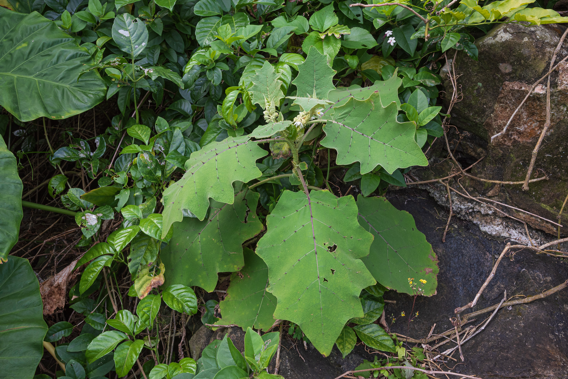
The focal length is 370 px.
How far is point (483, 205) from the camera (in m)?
0.661
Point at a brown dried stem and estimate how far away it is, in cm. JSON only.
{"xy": [479, 331], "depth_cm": 57.8}
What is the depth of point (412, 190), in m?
0.713
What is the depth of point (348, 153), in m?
0.514
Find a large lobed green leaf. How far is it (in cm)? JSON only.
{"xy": [316, 263], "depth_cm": 49.6}
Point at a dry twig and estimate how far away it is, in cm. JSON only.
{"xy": [484, 284], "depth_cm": 55.9}
